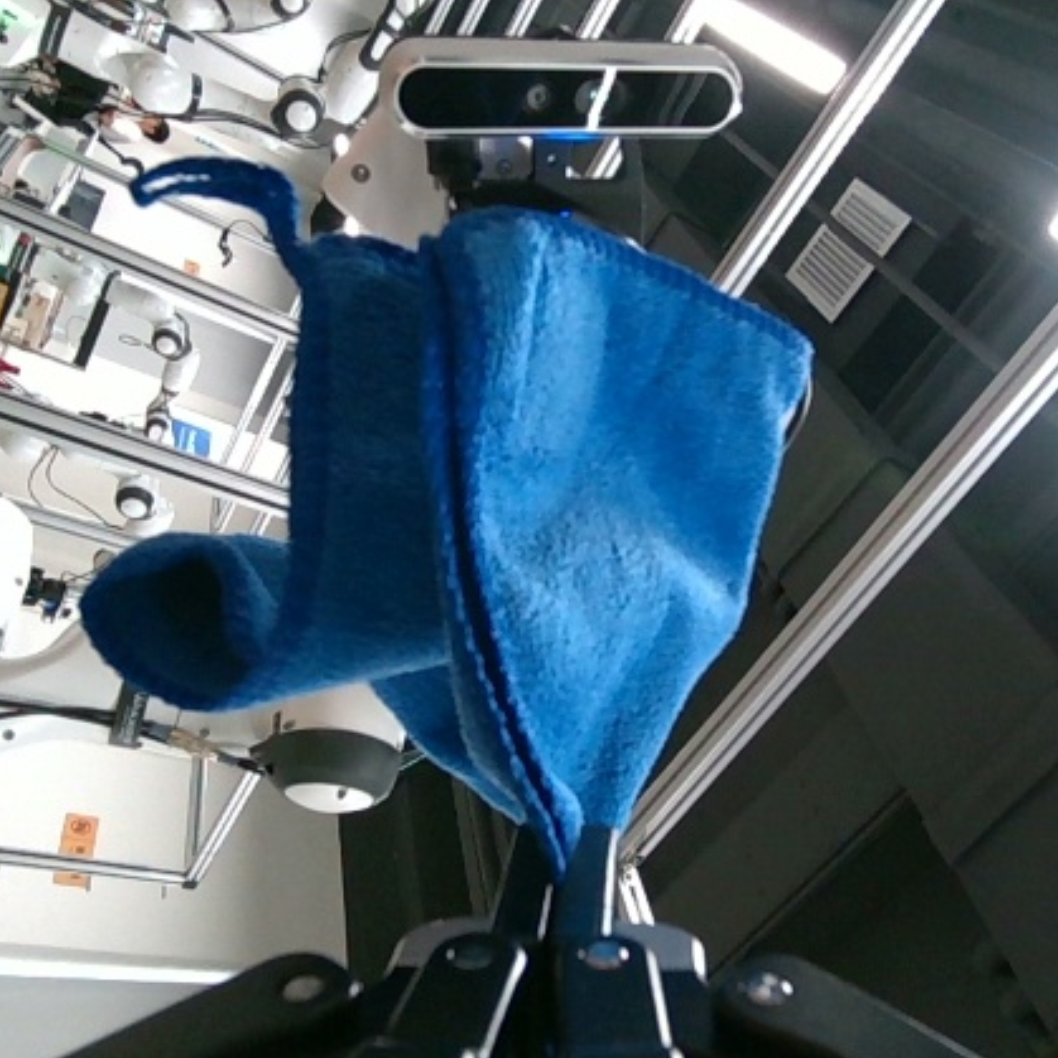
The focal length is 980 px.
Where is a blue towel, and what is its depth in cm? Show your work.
Location: (541, 417)
Opposite edges: (312, 690), (518, 213)
Size in pixels = √((518 - 312)² + (690 - 213)²) = 520 px
Real size ≈ 8.6 cm
Depth = focal length · real size / size in pixels = 980 · 8.6 / 520 = 16.2 cm
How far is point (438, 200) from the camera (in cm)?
35.6
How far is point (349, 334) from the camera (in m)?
0.156
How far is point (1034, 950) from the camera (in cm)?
222.3
